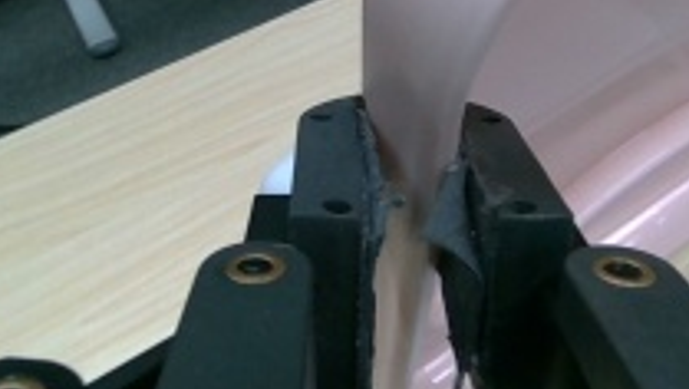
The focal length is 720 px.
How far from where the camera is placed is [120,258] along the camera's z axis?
402 mm

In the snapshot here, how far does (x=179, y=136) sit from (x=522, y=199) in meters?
0.41

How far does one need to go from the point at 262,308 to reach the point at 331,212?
17mm

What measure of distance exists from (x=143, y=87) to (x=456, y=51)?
0.45 metres

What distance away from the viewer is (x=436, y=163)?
92 mm

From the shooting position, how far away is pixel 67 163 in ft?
1.50

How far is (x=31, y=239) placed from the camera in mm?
417

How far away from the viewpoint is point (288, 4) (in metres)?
1.65

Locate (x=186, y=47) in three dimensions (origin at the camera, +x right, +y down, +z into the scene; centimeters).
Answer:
(-35.4, -32.9, 157.3)

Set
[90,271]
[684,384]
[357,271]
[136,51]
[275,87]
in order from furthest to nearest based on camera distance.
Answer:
[136,51]
[275,87]
[90,271]
[357,271]
[684,384]

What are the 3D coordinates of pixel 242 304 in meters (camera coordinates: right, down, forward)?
(-0.009, 0.010, 0.067)

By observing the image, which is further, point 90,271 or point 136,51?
point 136,51

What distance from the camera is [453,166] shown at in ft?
0.30

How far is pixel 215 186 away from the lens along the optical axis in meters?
0.43

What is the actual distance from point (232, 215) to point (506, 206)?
1.137 ft

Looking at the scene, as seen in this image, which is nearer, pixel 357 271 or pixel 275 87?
pixel 357 271

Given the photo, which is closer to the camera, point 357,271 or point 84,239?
point 357,271

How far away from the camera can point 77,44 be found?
1.62m

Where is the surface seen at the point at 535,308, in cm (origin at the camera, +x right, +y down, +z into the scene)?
(2.1, 1.2, 8.1)

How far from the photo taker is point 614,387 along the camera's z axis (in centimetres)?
6.3

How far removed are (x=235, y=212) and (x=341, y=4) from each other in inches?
8.52

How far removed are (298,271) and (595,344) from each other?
28 mm

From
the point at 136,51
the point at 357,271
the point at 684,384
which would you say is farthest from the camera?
the point at 136,51
